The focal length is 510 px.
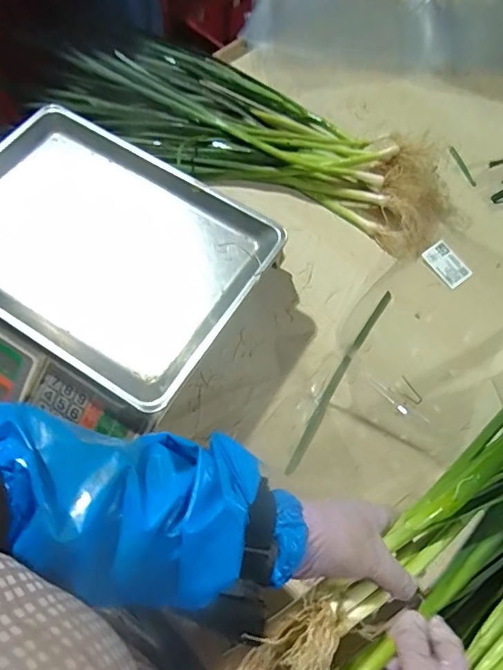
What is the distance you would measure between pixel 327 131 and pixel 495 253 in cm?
28.1

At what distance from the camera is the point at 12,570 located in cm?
24.0

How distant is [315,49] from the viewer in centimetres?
81.8

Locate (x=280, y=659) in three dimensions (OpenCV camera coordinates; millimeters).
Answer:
(22, 246, 383)

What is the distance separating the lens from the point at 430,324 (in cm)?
61.5

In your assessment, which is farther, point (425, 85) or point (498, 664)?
point (425, 85)

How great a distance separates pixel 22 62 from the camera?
1097mm

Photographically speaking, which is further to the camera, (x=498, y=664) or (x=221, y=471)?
(x=498, y=664)

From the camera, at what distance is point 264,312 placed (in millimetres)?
614

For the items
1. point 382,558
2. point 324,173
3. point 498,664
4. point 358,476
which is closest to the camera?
point 382,558

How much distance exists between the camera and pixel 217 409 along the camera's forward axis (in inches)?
22.26

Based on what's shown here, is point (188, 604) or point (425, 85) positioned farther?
point (425, 85)

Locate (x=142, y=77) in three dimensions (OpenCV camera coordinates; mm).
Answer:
(-158, -374, 732)

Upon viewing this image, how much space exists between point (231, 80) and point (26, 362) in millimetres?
530

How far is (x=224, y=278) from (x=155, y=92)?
0.363m

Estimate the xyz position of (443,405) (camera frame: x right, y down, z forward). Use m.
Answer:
(0.217, 0.079, 0.570)

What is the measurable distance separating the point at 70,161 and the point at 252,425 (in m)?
0.365

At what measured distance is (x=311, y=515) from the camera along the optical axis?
0.368m

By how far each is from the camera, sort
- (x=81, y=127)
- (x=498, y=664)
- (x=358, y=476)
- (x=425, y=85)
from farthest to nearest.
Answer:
1. (x=425, y=85)
2. (x=81, y=127)
3. (x=358, y=476)
4. (x=498, y=664)

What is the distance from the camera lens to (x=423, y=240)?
2.142 ft

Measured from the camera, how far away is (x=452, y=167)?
721 mm

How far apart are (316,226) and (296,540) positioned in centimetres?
43.1

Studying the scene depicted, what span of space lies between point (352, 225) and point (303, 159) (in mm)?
110
